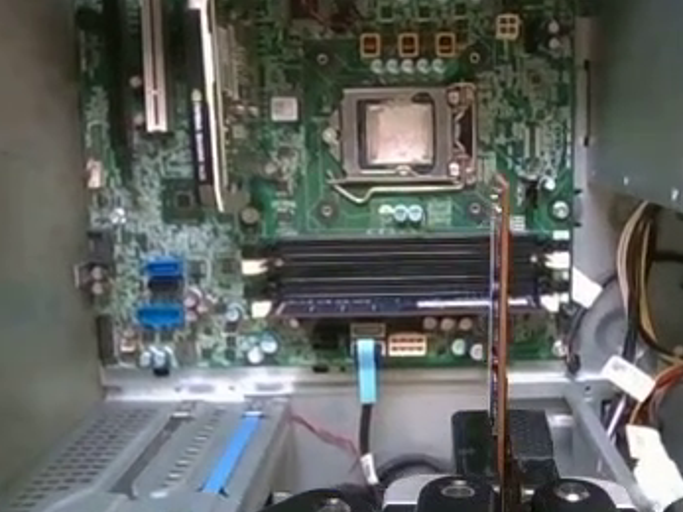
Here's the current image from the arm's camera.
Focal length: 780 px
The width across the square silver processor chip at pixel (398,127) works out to four centimetres.
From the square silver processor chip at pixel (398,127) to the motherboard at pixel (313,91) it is five centimetres.
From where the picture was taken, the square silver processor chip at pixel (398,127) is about thirty-nine centimetres away.
